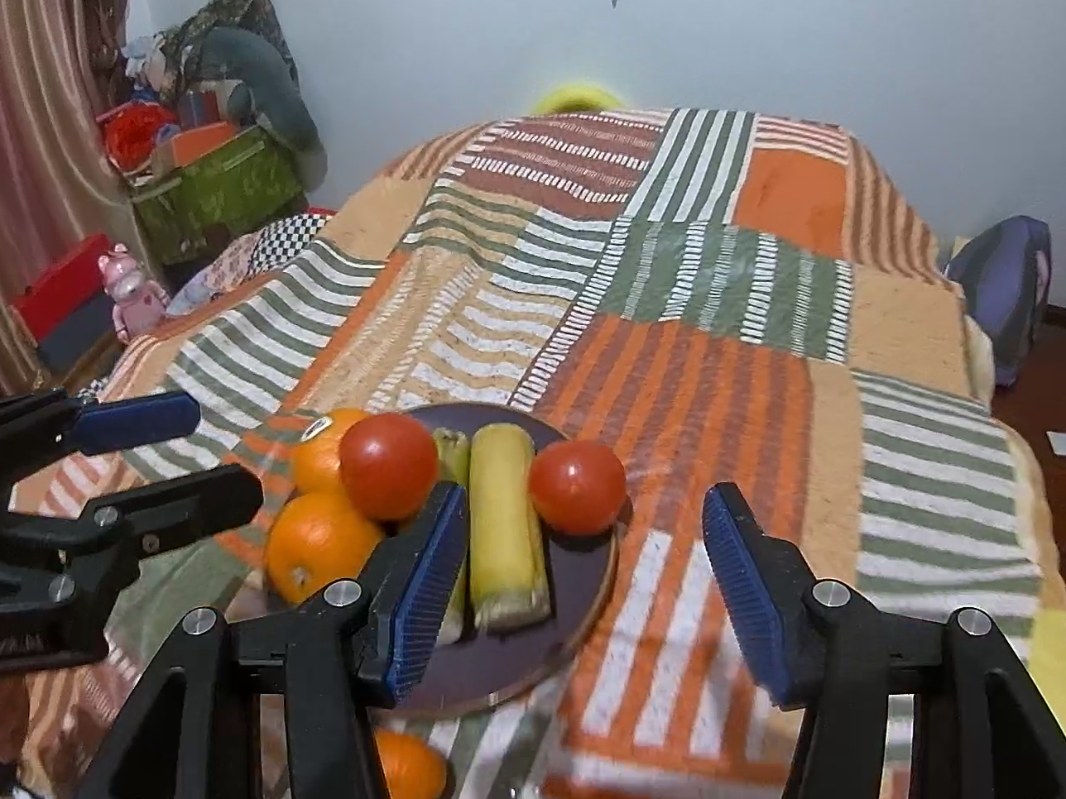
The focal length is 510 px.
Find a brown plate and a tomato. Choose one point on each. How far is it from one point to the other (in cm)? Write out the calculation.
Brown plate: at (480, 671), depth: about 19.3 cm
Tomato: at (577, 480), depth: about 22.3 cm
Difference across the image: about 9.3 cm
Depth difference = 22.3 - 19.3 = 3.0 cm
Distance = sqrt(difference across the image^2 + depth difference^2) = sqrt(9.3^2 + 3.0^2) = 9.8 cm
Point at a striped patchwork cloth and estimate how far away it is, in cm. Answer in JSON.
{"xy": [714, 294], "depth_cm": 39.7}
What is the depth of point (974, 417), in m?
0.289
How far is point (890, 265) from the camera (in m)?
0.430
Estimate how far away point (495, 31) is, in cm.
108.1
